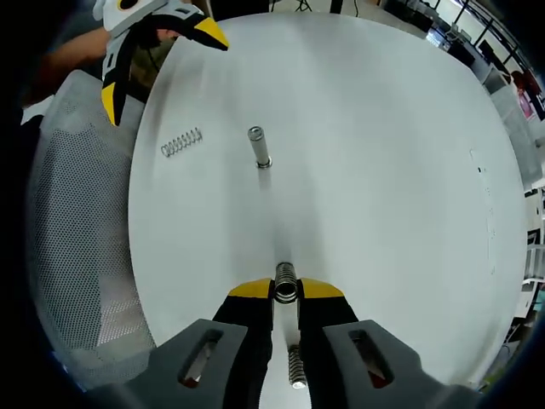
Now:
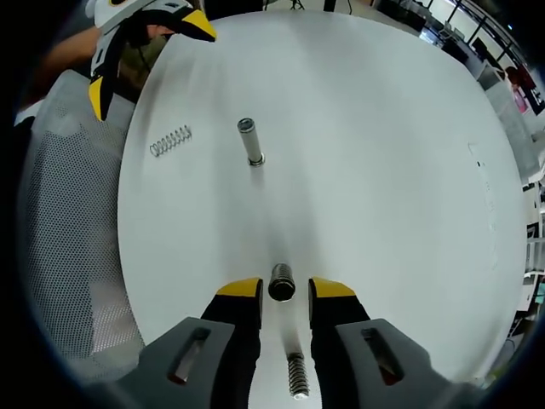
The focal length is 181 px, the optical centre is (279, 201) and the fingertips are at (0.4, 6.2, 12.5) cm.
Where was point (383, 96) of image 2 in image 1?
[388, 100]
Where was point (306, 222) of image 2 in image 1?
[310, 223]
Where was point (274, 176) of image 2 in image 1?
[281, 179]
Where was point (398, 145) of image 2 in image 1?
[400, 149]
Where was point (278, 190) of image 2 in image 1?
[285, 192]
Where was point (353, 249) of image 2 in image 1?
[354, 250]
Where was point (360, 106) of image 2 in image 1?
[365, 110]
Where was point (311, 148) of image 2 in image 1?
[316, 152]
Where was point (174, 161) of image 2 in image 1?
[186, 162]
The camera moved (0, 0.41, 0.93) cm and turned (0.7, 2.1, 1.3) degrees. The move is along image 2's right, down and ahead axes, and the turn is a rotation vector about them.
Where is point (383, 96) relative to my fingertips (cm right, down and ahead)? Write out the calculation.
Same point in image 1: (388, 100)
Lens distortion: too large to triangulate
Depth by eye ≈ 19.5 cm
Right of the camera ≈ 14.9 cm
Down from the camera ≈ -15.0 cm
Offset = (right, down, depth) - fingertips = (14.9, -15.0, 19.5) - (0.4, 6.2, 12.5) = (14.5, -21.2, 7.0) cm
Would the fingertips close on that exact spot? no
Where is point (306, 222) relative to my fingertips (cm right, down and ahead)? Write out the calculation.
Same point in image 1: (310, 223)
Lens distortion: small
Without the rotation = (310, 223) rotated by (-0.7, -2.1, -1.3) degrees = (304, 224)
Shift in x = 304 - 306 = -2 px, too small to triangulate
Depth by eye ≈ 15.7 cm
Right of the camera = (x - centre x) * depth / focal length = (306 - 279) * 15.7 / 181 = 2.3 cm
Down from the camera = (y - centre y) * depth / focal length = (222 - 201) * 15.7 / 181 = 1.8 cm
Offset = (right, down, depth) - fingertips = (2.3, 1.8, 15.7) - (0.4, 6.2, 12.5) = (1.9, -4.4, 3.2) cm
Would the fingertips close on that exact spot? no
